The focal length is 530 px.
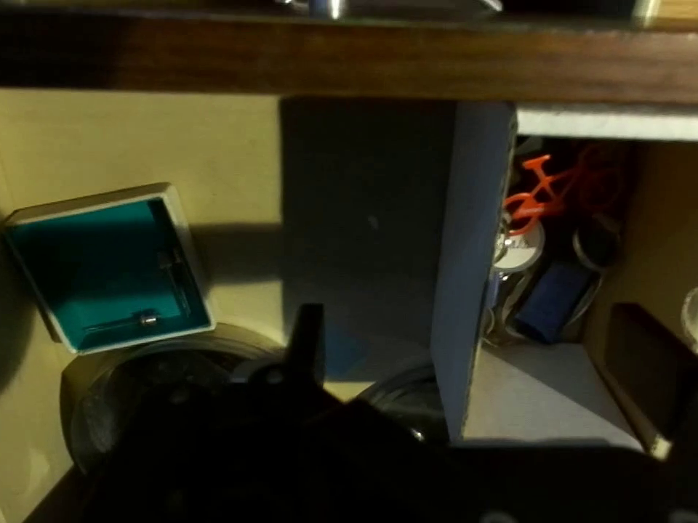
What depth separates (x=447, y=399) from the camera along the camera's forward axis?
0.757 ft

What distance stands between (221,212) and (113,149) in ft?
0.170

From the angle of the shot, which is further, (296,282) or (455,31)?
(296,282)

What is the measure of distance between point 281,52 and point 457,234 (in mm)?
127

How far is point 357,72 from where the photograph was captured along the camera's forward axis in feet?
0.380

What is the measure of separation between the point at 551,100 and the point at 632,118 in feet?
0.101

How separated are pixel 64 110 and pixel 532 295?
0.723 ft

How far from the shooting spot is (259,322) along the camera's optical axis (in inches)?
10.93

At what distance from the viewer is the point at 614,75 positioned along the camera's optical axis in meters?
0.118

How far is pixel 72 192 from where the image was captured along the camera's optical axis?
0.242m

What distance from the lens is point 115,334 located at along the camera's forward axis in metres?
0.263

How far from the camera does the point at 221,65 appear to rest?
11.4 cm

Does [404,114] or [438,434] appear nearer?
[404,114]

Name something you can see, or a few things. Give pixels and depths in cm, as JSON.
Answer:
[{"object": "small box", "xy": [475, 217], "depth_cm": 19.2}, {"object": "green-lined tray", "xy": [108, 269], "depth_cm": 25.1}]

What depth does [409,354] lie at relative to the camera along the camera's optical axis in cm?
29.2

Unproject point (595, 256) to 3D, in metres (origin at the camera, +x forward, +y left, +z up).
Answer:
(0.241, -0.113, 0.002)

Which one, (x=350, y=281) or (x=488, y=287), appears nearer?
(x=488, y=287)

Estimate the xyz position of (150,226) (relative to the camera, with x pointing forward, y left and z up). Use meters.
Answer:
(0.243, 0.089, 0.016)
